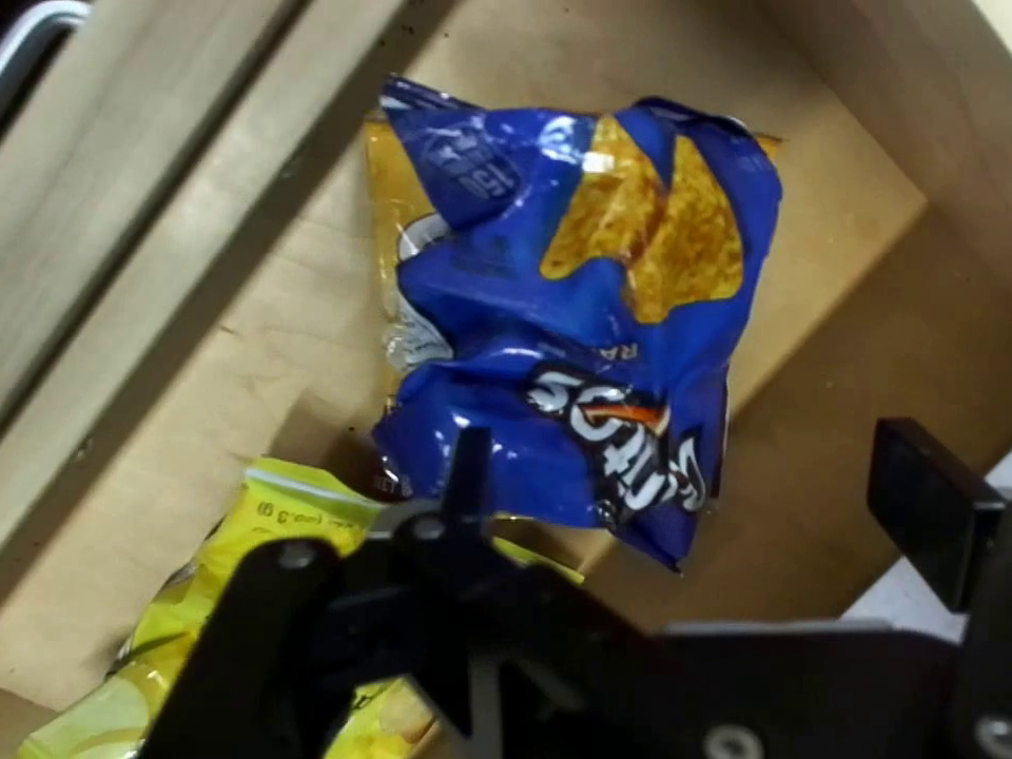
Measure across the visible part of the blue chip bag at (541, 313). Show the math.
Actual span ≈ 9.7 cm
Edge pixels: (497, 516), (585, 113)
Span in the image = √((585 − 497)² + (516 − 113)²) = 412 px
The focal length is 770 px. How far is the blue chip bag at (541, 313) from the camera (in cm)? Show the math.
Depth = focal length × actual span / span in the image = 770 × 9.7 / 412 = 18.1 cm
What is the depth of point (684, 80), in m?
0.231
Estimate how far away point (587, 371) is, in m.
0.187
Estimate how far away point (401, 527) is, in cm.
11.8
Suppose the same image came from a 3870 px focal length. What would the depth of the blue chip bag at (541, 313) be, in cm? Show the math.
Depth = focal length × actual span / span in the image = 3870 × 9.7 / 412 = 91.1 cm
